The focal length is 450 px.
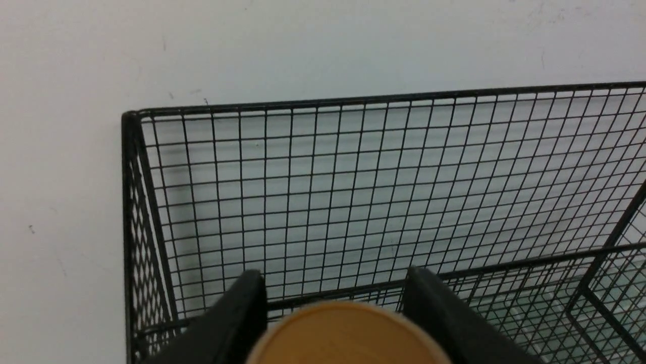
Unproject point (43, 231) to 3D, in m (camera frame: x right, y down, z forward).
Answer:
(-0.149, 0.023, 0.243)

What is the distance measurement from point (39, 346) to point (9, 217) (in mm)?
108

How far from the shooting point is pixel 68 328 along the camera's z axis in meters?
0.292

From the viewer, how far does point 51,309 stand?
277 mm

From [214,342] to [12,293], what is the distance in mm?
244

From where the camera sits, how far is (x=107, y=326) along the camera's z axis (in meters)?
0.302

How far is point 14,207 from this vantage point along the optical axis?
231 millimetres

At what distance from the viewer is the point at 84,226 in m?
0.251

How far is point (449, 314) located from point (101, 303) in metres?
0.262

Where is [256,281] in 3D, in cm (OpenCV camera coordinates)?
(-1.6, 2.2, 10.6)

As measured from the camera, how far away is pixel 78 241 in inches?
10.03

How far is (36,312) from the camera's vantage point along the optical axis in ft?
0.904

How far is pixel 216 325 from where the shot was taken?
3.38 inches

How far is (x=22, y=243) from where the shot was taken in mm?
243

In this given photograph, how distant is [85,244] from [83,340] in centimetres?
8.6

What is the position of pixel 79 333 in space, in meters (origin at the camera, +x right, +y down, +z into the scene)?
(-0.159, 0.095, 0.298)
